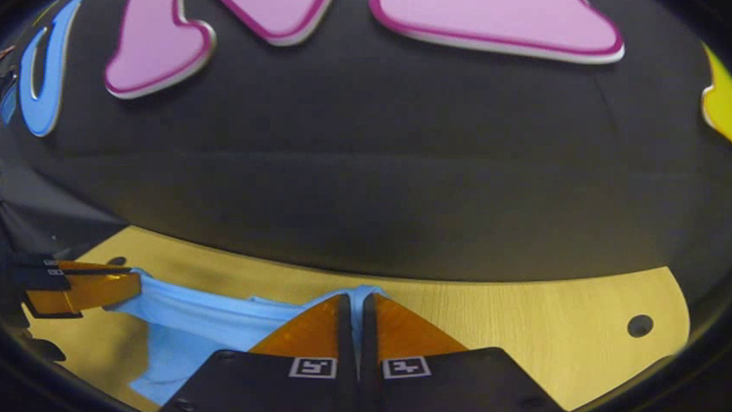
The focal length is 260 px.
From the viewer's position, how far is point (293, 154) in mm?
199

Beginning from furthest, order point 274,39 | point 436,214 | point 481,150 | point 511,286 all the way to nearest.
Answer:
point 511,286 > point 436,214 > point 481,150 > point 274,39

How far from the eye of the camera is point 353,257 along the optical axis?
32.4 centimetres

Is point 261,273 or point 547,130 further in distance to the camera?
point 261,273

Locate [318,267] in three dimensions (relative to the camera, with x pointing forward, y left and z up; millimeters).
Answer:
(381, 71, -106)

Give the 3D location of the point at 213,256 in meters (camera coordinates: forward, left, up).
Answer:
(0.421, 0.286, -0.111)

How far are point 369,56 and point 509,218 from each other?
0.632 feet

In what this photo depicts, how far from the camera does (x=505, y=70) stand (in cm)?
11.6

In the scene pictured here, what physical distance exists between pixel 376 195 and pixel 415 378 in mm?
177

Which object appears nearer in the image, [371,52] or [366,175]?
[371,52]

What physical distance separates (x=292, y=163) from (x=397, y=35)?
141 millimetres

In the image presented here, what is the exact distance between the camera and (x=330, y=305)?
12.5 centimetres

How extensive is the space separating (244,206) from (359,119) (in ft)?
0.583

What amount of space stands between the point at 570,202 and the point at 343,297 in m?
0.218

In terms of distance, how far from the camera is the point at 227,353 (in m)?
0.066

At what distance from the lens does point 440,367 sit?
6.4cm

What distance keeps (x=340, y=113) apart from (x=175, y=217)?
0.356 m

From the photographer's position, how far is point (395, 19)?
0.340 feet

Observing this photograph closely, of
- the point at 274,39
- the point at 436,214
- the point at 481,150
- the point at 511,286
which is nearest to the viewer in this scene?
the point at 274,39

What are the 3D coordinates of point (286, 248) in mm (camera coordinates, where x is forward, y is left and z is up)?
(334, 105, -64)

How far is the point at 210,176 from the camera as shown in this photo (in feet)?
0.780

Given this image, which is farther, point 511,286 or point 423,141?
point 511,286

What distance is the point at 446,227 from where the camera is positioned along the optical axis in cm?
24.0
